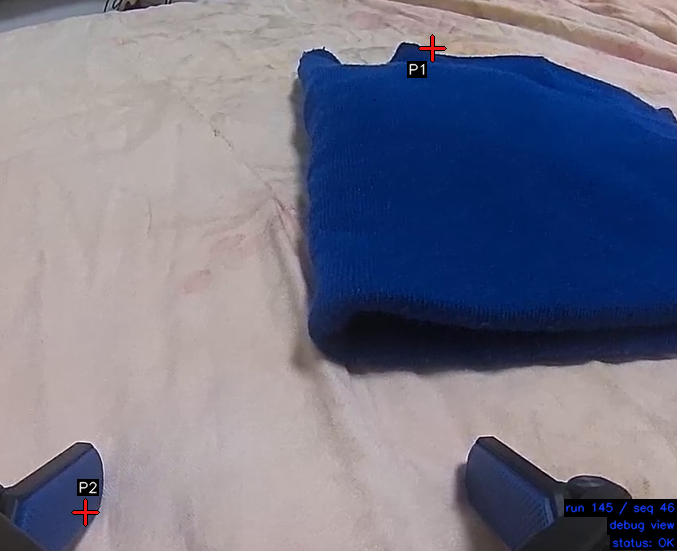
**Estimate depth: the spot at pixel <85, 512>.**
about 11.9 cm

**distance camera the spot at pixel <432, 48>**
about 45.0 cm

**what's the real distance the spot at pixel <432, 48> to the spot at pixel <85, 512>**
about 42.8 cm

